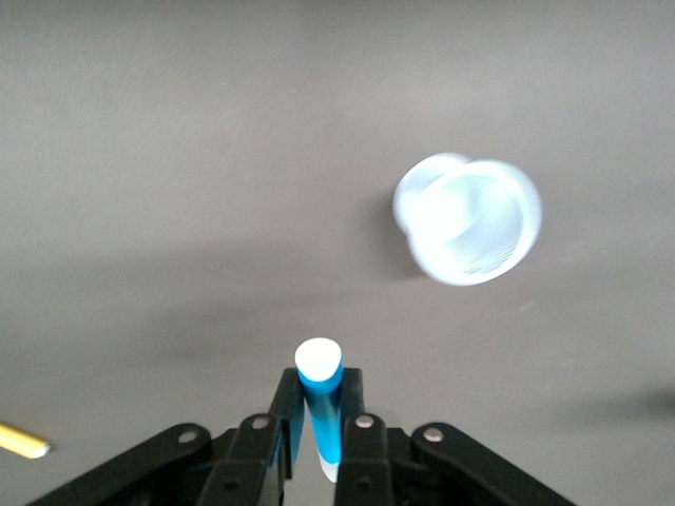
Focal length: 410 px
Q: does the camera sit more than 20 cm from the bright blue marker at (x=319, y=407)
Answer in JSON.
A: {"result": false}
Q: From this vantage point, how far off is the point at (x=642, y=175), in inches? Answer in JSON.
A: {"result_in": 15.2}
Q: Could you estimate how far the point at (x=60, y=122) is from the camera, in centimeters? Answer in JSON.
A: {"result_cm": 35.9}
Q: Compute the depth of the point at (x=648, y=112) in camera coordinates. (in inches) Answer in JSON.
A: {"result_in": 14.6}
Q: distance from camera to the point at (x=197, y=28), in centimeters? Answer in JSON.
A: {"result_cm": 34.1}
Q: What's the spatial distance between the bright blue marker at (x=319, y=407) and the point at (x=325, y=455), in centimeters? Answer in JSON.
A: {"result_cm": 6.1}
